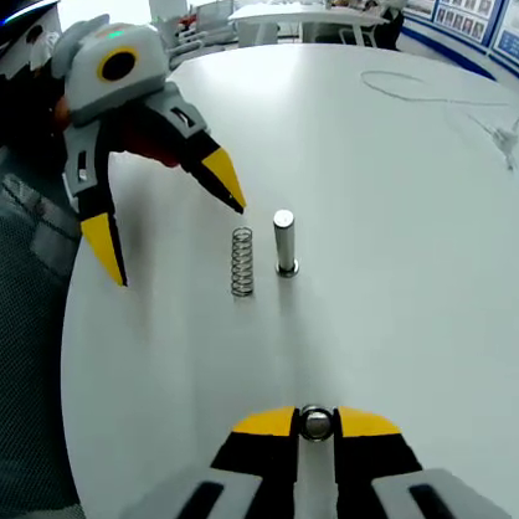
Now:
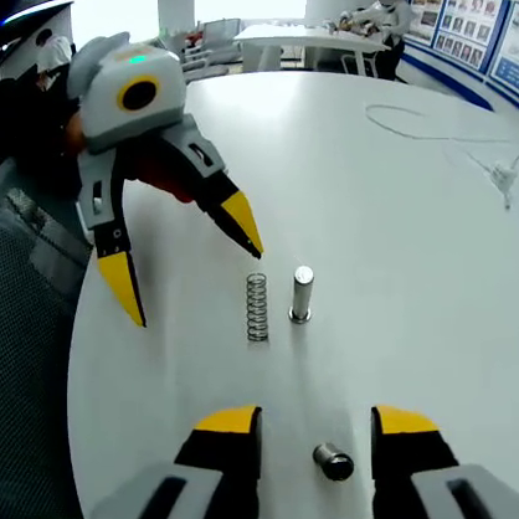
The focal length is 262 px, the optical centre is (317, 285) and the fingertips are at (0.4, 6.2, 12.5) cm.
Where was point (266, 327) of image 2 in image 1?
[251, 281]
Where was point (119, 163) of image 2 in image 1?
[104, 133]
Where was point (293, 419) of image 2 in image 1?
[281, 378]
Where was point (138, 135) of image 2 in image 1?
[120, 105]
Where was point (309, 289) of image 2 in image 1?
[292, 235]
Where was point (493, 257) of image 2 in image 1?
[495, 216]
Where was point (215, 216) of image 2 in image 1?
[198, 175]
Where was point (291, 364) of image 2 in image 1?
[278, 319]
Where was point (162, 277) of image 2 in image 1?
[150, 245]
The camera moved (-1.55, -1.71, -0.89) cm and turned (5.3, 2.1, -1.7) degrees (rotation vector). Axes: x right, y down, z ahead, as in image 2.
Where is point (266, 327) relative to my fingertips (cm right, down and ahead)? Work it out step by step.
Same point in image 1: (251, 281)
Lens distortion: small
Corrected for the turn = (251, 281) rotated by (-5.3, -2.1, 1.7) degrees = (240, 303)
Disparity in x = 240 − 266 = -26 px
Pixels from centre = 240 − 317 = -77 px
Depth = (focal length × move right − pixels from centre × move ahead) ÷ disparity = (262 × (-1.55) − (-77) × (-0.89)) ÷ (-26) = (-406.1 − 68.53) ÷ (-26) = -474.63 ÷ (-26) = 18.3 cm
Right of the camera = (x − centre x) × depth ÷ focal length = (266 − 317) × 18.3 ÷ 262 = -3.6 cm
Down from the camera = (y − centre y) × depth ÷ focal length = (327 − 285) × 18.3 ÷ 262 = 2.9 cm
From the fingertips = (right, down, depth) − fingertips = (-3.6, 2.9, 18.3) − (0.4, 6.2, 12.5) = (-4.0, -3.3, 5.8) cm
Between the fingers? no
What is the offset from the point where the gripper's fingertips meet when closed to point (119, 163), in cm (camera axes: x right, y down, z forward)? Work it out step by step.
Same point in image 1: (104, 133)
Lens distortion: too large to triangulate
Depth by eye ≈ 13.3 cm
Right of the camera ≈ -14.2 cm
Down from the camera ≈ -8.8 cm
From the fingertips = (right, down, depth) − fingertips = (-14.2, -8.8, 13.3) − (0.4, 6.2, 12.5) = (-14.6, -15.0, 0.8) cm
Between the fingers? no
